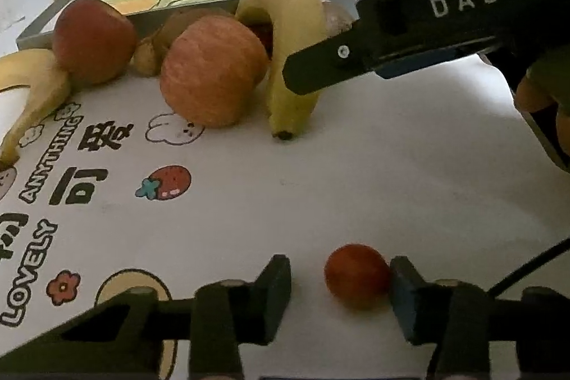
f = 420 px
Input: If claim one is that the small red fruit @ x=358, y=275 is narrower than the red apple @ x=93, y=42 and claim two is that the small red fruit @ x=358, y=275 is wider than the red apple, which is mistaken, claim two or claim one?
Output: Claim two
Input: Seen from the camera, in which direction would pushing the red apple sideways first bring it nearer to the banana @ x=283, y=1: right or left?
Output: Right
Input: Which would be harder to squeeze onto a nearly full shelf, the red apple or the small red fruit @ x=358, y=275?
Output: The red apple
Input: If the red apple slid steadily leftward across the picture while the small red fruit @ x=358, y=275 stayed put, would their side-to-side gap shrink at first?
Output: No
